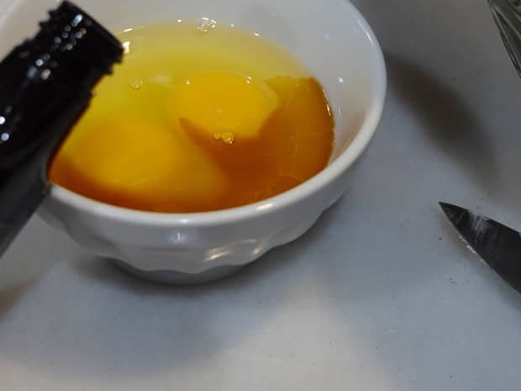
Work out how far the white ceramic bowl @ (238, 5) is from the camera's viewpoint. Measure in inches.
17.0in.
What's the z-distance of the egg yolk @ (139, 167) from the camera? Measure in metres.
0.383m.
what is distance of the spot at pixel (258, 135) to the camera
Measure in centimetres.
40.3cm.
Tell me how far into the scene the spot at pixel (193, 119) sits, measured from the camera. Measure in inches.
16.0in.
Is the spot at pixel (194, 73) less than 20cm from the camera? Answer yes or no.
No.
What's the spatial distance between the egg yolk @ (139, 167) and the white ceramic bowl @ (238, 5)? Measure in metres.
0.075m.
